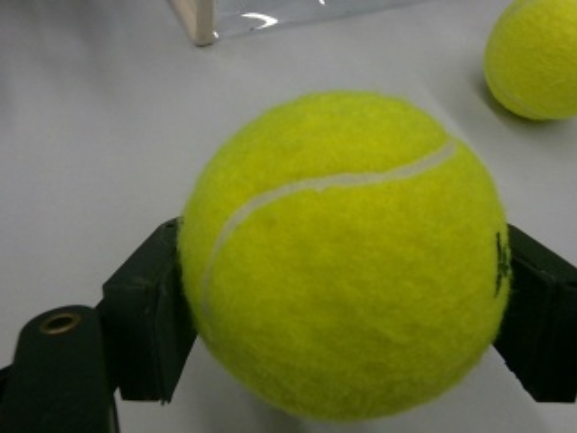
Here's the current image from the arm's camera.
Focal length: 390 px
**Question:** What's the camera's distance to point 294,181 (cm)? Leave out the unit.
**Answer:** 6.0

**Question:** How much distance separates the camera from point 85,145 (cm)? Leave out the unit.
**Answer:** 17.8

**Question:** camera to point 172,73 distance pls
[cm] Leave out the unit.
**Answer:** 20.5

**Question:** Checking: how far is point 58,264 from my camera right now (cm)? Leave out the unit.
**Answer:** 15.0

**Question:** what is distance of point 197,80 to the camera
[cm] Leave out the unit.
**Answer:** 20.4

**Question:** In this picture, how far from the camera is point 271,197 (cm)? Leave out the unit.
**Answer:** 6.1

